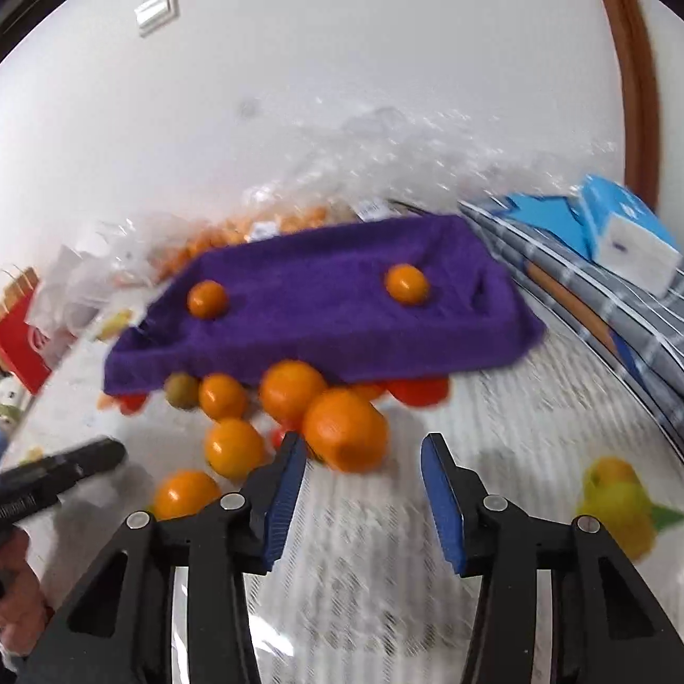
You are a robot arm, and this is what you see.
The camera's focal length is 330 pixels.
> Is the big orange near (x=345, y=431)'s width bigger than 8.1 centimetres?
no
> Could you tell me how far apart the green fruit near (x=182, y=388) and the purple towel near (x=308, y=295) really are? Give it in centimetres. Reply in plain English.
About 14.6 centimetres apart.
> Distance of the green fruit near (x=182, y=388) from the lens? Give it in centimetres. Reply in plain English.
Maybe 21.3 centimetres.
